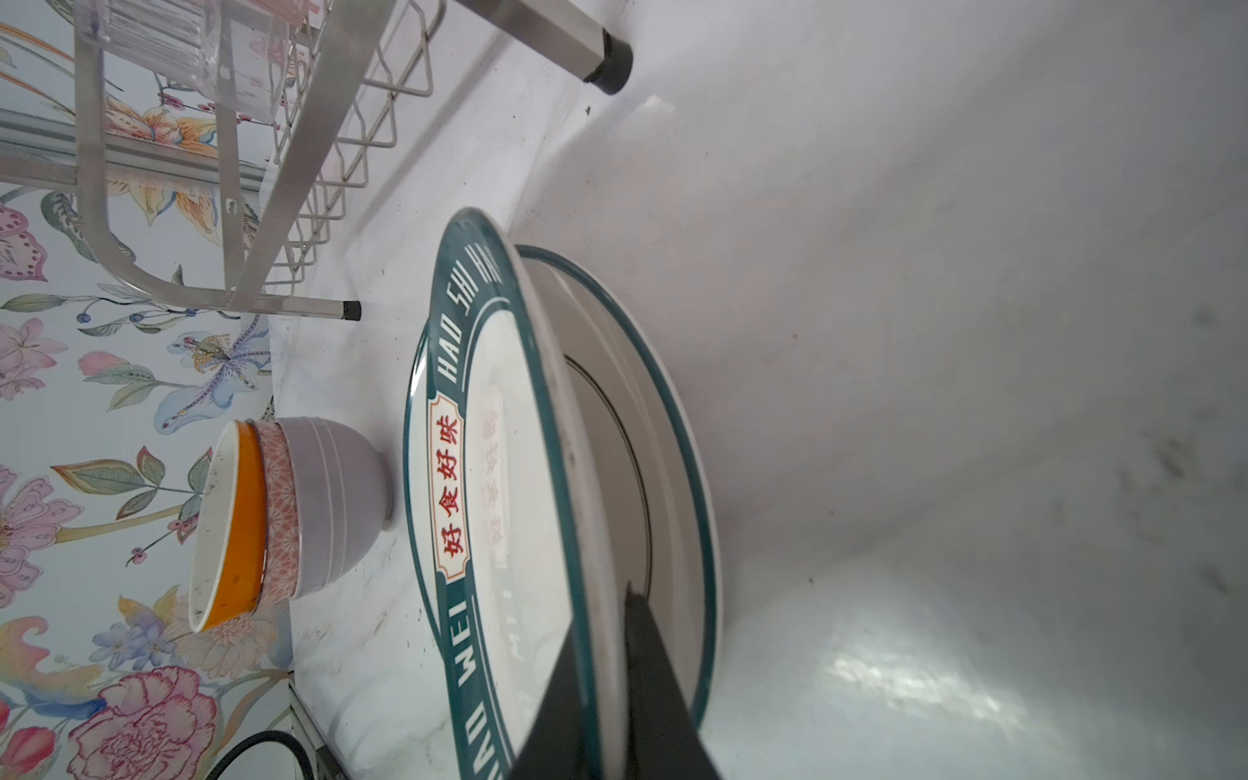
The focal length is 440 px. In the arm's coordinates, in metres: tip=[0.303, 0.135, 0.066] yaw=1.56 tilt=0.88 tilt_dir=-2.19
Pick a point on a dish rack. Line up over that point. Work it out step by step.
Dish rack: pixel (348, 82)
Going straight down, the gripper lands at: (726, 544)
Offset right in the image ≈ -0.081 m
Offset up in the image ≈ 0.131 m
Image right, in the arm's axes = (cos(yaw), sin(yaw)) = (cos(1.56), sin(1.56)) = (0.011, 1.000)
Image up, in the arm's axes = (-sin(yaw), cos(yaw)) = (-1.000, 0.011)
Move = offset right × image right + offset up × image up = -0.081 × (0.011, 1.000) + 0.131 × (-1.000, 0.011) = (-0.132, -0.080) m
New position = tip + move = (0.303, 0.135) + (-0.132, -0.080) = (0.171, 0.055) m
Distance to move = √((-0.132)² + (-0.080)²) = 0.154 m
Already lined up (within 0.02 m)? 0.154 ≥ 0.02, so no
